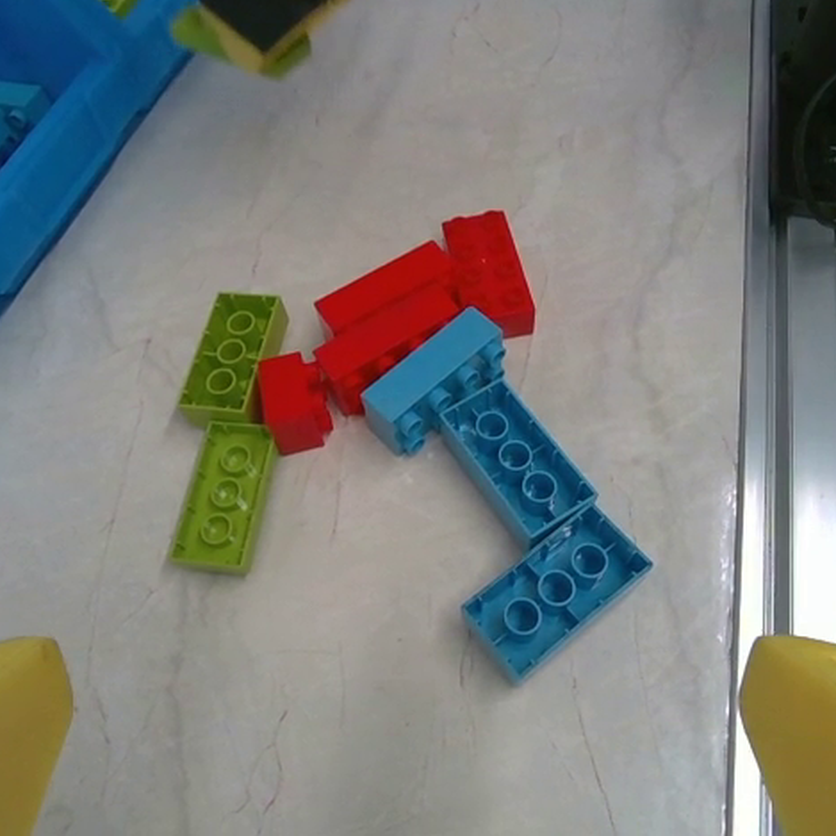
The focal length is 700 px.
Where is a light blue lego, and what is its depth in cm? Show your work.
Position in the image: (457, 362)
Edge pixels: (412, 353), (456, 402)
Apparent size = √((456 − 412)² + (402 − 353)²) = 66 px
Actual size ≈ 2.8 cm
Distance = focal length × actual size ÷ apparent size = 700 × 2.8 ÷ 66 = 29.7 cm
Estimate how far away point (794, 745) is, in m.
0.082
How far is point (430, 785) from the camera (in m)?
0.240
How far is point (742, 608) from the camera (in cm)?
25.9
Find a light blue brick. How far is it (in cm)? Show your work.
Position in the image: (528, 480)
Edge pixels: (469, 397), (560, 522)
Apparent size = √((560 − 469)² + (522 − 397)²) = 155 px
Actual size ≈ 6.3 cm
Distance = focal length × actual size ÷ apparent size = 700 × 6.3 ÷ 155 = 28.5 cm
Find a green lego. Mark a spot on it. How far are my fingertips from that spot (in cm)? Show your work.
Where the fingertips would meet: at (404, 675), depth ≈ 9.3 cm
Green lego: at (223, 507), depth ≈ 28.9 cm
Forward = object depth − fingertip depth = 28.9 − 9.3 = 19.6 cm
Right of the fingertips ≈ -7.3 cm
Down from the fingertips ≈ 0.5 cm
Straight-line distance = √(forward² + right² + down²) = √(19.6² + (-7.3)² + 0.5²) = 20.9 cm
